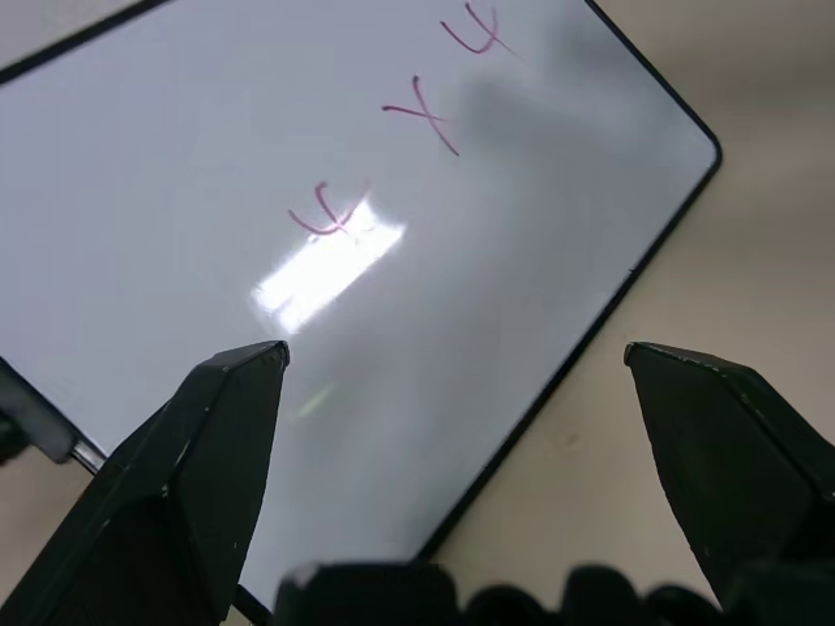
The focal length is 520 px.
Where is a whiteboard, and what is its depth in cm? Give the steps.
Location: (384, 188)
Opposite edges: (129, 23), (529, 405)
Size in the image = √((529 − 129)² + (405 − 23)²) = 553 px
Actual size ≈ 19.0 cm
Depth = focal length × actual size / size in the image = 520 × 19.0 / 553 = 17.9 cm
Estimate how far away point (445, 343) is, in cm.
17.9
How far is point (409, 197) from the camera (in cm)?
18.9
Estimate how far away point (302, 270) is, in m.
0.170
